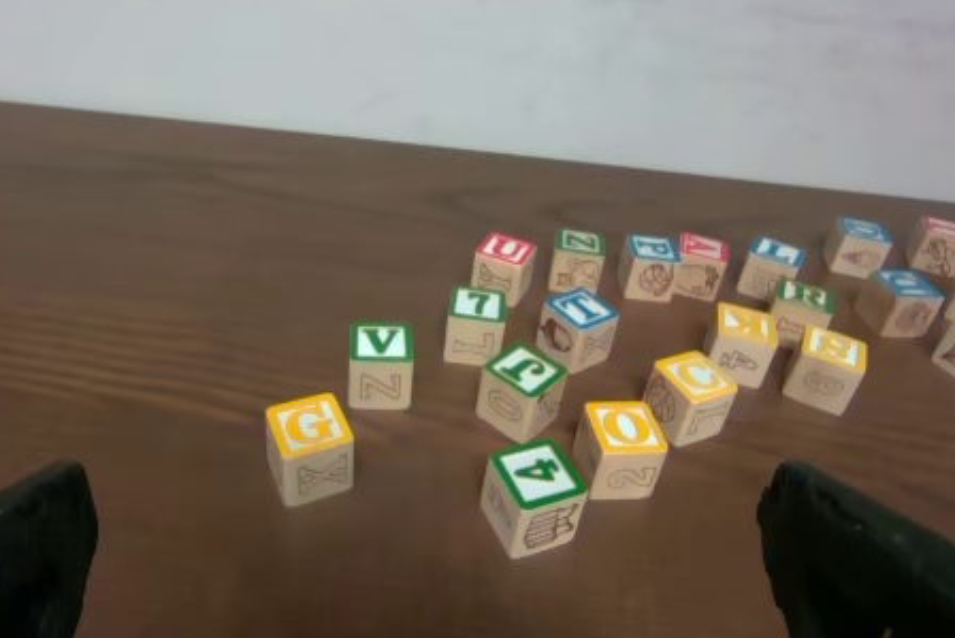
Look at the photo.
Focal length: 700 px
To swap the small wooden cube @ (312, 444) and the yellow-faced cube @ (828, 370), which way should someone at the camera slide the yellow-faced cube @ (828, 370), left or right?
left
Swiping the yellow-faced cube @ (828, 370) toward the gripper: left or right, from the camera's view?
left
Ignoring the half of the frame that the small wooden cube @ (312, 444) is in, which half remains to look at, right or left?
right
